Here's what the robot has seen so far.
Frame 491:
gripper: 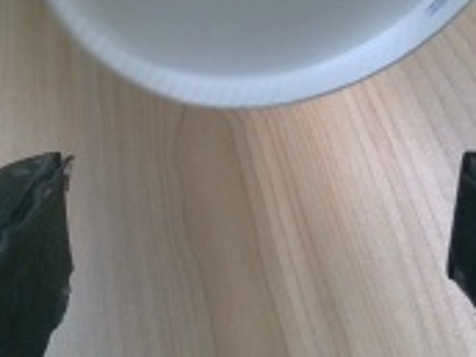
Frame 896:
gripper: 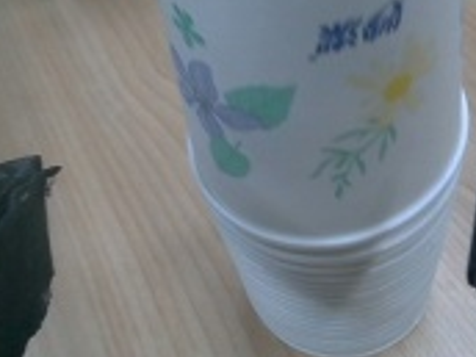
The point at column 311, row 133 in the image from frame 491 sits 207 millimeters from the camera.
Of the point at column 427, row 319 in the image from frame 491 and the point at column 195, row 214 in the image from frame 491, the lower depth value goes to the point at column 427, row 319 in the image from frame 491.
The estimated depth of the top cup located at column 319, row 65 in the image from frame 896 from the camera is 102 millimeters.
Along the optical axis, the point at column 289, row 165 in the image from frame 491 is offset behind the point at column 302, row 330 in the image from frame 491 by 27 millimeters.
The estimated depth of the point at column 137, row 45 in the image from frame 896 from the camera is 332 millimeters.
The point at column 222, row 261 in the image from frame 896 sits 256 millimeters from the camera.
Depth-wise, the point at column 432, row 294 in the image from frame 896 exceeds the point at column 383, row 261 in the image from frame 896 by 77 millimeters.
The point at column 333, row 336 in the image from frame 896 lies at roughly 203 millimeters from the camera.
